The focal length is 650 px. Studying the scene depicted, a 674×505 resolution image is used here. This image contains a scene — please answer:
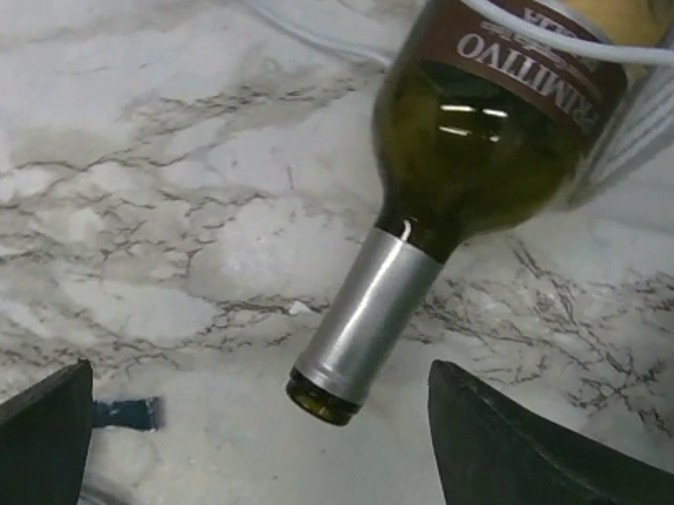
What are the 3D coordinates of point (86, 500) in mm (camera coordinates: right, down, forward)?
(-109, 109, 269)

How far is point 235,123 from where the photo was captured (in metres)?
0.293

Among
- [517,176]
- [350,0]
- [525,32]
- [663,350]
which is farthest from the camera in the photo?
[350,0]

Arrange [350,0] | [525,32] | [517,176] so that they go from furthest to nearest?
1. [350,0]
2. [517,176]
3. [525,32]

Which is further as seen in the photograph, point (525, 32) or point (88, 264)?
point (88, 264)

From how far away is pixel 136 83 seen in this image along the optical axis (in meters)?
0.301

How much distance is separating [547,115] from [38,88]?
0.234 m

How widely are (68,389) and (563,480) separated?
0.094 m

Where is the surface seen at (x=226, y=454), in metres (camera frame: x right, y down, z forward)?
(-0.049, 0.089, 0.279)

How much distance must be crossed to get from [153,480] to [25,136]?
17.5 centimetres

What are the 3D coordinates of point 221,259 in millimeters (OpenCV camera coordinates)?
(-52, 3, 288)

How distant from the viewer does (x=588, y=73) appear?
8.00 inches

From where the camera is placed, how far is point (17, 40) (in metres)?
0.310

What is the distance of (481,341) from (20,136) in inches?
9.21

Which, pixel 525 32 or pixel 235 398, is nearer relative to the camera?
pixel 525 32

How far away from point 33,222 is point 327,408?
17.5 centimetres

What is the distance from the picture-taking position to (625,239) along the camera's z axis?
270mm

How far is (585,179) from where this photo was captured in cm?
25.4

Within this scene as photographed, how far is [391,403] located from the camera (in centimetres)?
27.4

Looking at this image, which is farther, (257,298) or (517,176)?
(257,298)

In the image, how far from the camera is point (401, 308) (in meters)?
0.224

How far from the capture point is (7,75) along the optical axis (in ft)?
1.014
